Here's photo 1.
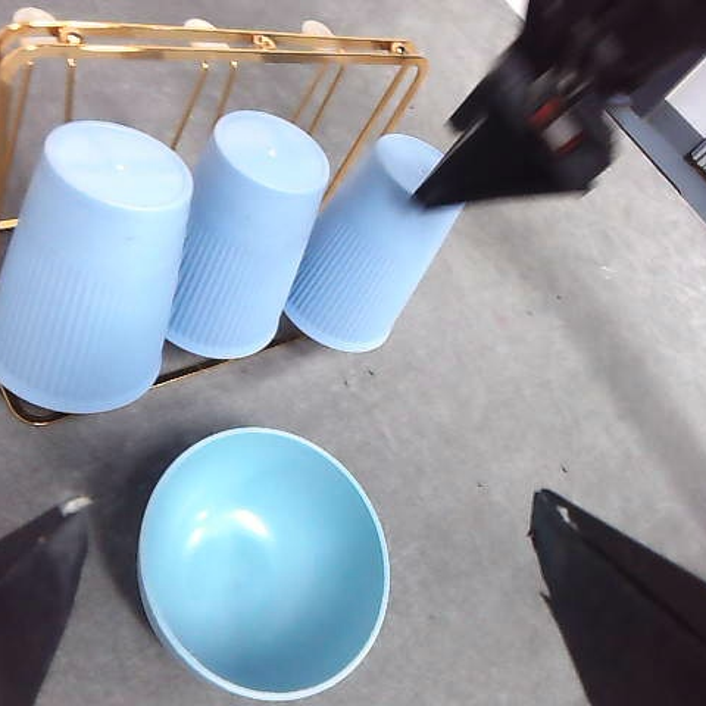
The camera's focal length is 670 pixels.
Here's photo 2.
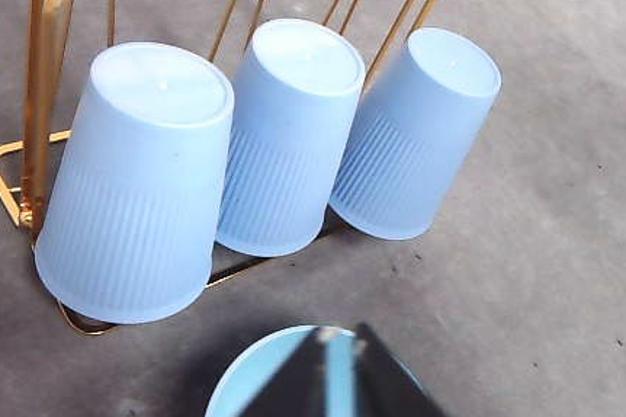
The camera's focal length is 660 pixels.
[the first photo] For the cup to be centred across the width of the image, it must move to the right.
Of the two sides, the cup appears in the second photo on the left.
